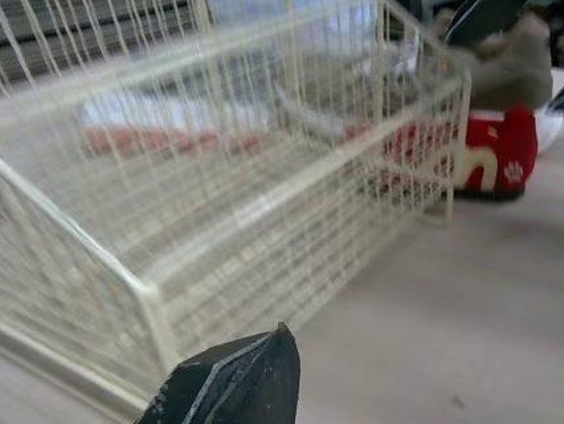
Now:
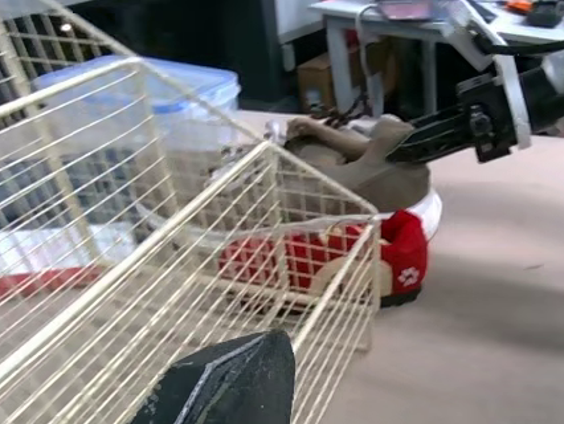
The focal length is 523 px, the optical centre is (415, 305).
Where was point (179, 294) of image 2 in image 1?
[300, 163]
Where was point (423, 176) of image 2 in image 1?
[543, 87]
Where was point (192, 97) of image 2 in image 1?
out of view
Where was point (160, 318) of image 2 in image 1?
[280, 183]
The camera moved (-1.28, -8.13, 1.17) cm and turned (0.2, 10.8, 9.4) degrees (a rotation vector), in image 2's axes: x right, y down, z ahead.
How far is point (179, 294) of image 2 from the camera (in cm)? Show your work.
Same point in image 1: (300, 163)
Lens distortion: small
With the camera's turn undone = (300, 163) rotated by (-0.2, -10.8, -9.4) degrees = (168, 186)
Parallax in y = 186 - 294 = -108 px
Pixels from centre = 186 - 305 = -119 px
Depth = (focal length * move down - pixels from centre * move ahead) / parallax = (523 * (-8.13) - (-119) * 1.17) / (-108) = (-4251.99 - (-139.23)) / (-108) = -4112.76 / (-108) = 38.1 cm
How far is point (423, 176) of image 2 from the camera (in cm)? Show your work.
Same point in image 1: (543, 87)
Lens distortion: small
With the camera's turn undone = (543, 87) rotated by (-0.2, -10.8, -9.4) degrees = (406, 84)
Parallax in y = 84 - 176 = -92 px
Pixels from centre = 84 - 305 = -221 px
Depth = (focal length * move down - pixels from centre * move ahead) / parallax = (523 * (-8.13) - (-221) * 1.17) / (-92) = (-4251.99 - (-258.57)) / (-92) = -3993.42 / (-92) = 43.4 cm
